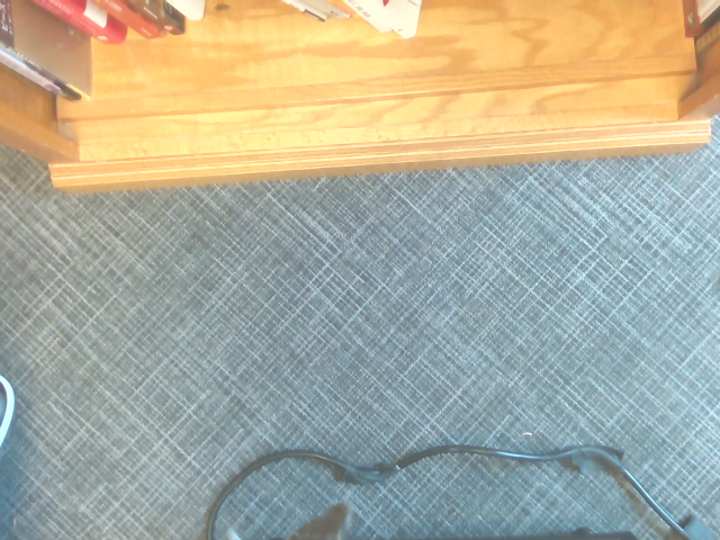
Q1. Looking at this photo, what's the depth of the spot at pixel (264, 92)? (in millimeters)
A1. Maybe 838 millimeters.

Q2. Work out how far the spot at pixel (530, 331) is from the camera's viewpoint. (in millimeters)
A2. Looks like 921 millimeters.

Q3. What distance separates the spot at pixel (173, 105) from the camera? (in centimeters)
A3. About 83.9 centimeters.

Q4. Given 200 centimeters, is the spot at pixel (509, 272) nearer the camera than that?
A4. Yes.

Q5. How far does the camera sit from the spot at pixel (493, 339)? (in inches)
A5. 36.3 inches, roughly.

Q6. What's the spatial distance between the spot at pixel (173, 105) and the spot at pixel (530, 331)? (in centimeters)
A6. That's roughly 54.5 centimeters.

